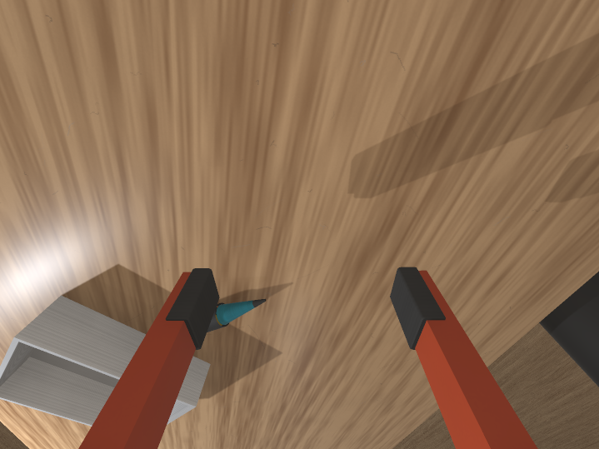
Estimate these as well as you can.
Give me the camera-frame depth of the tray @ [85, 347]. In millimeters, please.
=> 183 mm
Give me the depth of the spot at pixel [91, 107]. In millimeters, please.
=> 119 mm
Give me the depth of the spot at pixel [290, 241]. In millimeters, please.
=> 157 mm
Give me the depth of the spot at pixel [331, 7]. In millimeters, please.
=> 96 mm
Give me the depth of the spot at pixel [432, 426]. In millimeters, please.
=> 1707 mm
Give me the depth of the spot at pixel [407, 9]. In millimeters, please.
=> 96 mm
